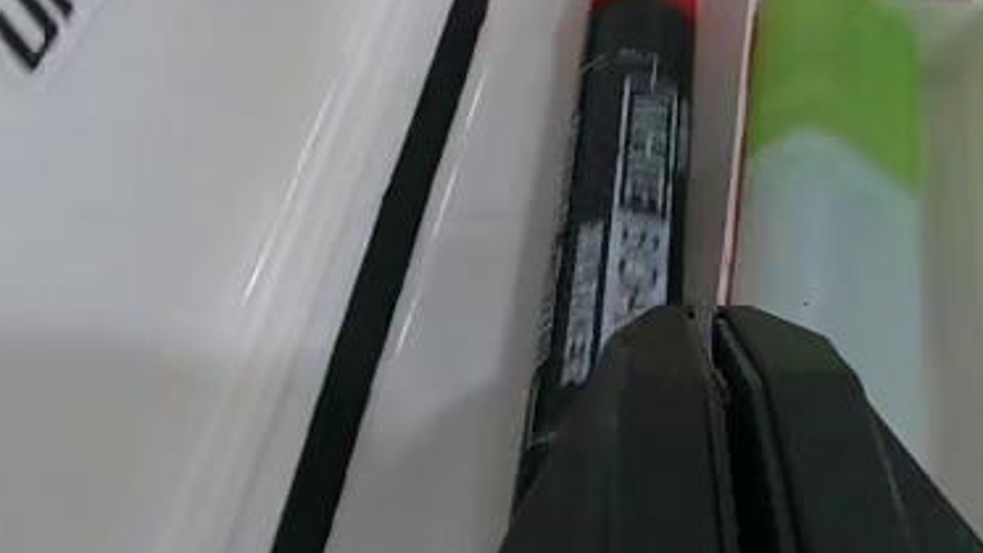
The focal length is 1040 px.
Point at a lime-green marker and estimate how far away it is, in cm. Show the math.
Pixel: (831, 185)
Edge pixels: (742, 216), (921, 212)
Apparent size = √((921 - 742)² + (216 - 212)²) = 179 px
True size ≈ 2.3 cm
Distance from the camera = focal length · true size / apparent size = 1040 · 2.3 / 179 = 13.4 cm
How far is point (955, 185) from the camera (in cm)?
15.2
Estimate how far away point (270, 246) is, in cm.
13.0
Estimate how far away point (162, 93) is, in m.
0.119
